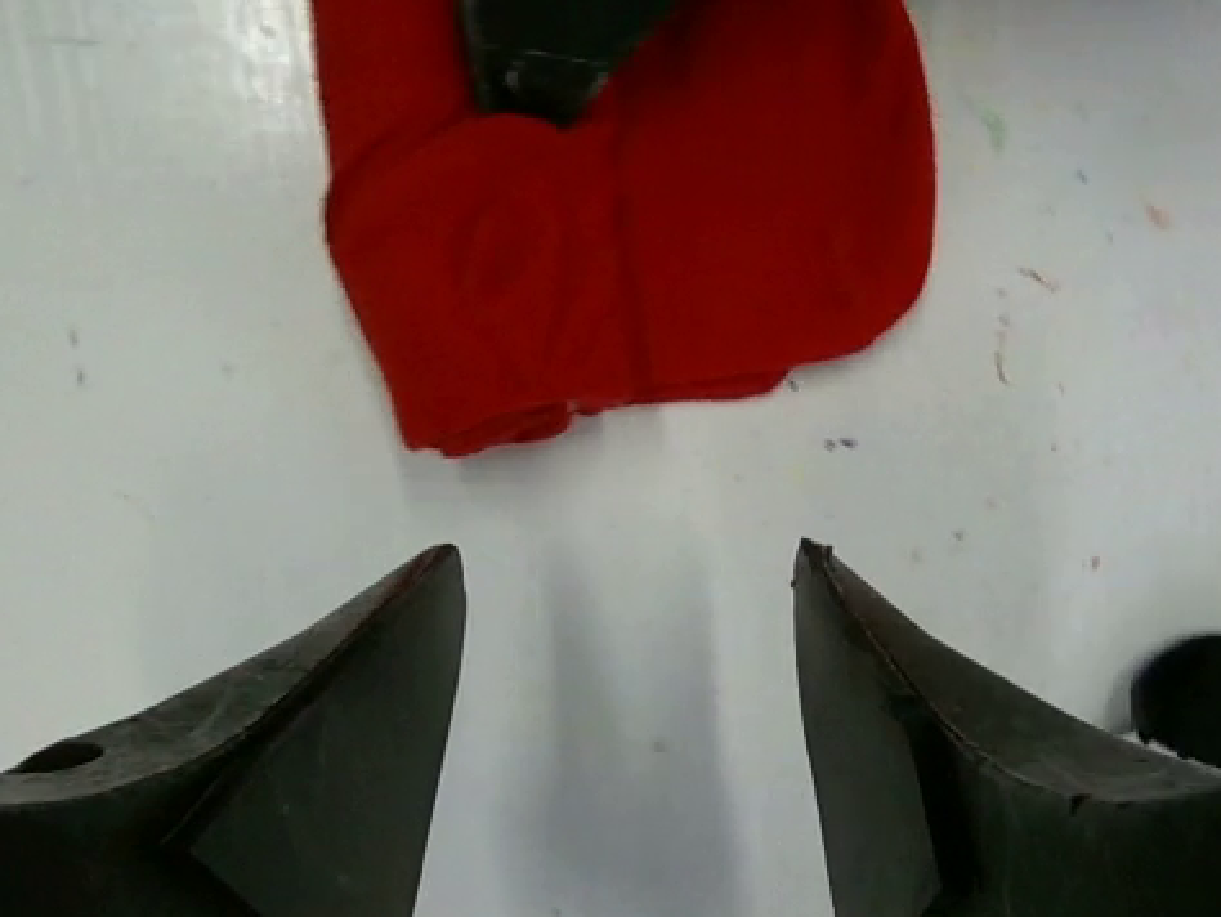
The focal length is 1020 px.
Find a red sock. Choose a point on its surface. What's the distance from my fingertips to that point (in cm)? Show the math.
Where the fingertips would meet: at (623, 574), depth ≈ 14.9 cm
Red sock: at (722, 233), depth ≈ 18.7 cm
Ahead = object depth - fingertip depth = 18.7 - 14.9 = 3.8 cm
Right of the fingertips ≈ 1.7 cm
Down from the fingertips ≈ -5.8 cm
Straight-line distance = √(ahead² + right² + down²) = √(3.8² + 1.7² + (-5.8)²) = 7.1 cm
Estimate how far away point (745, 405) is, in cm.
20.4
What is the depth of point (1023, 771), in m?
0.070
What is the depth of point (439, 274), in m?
0.166
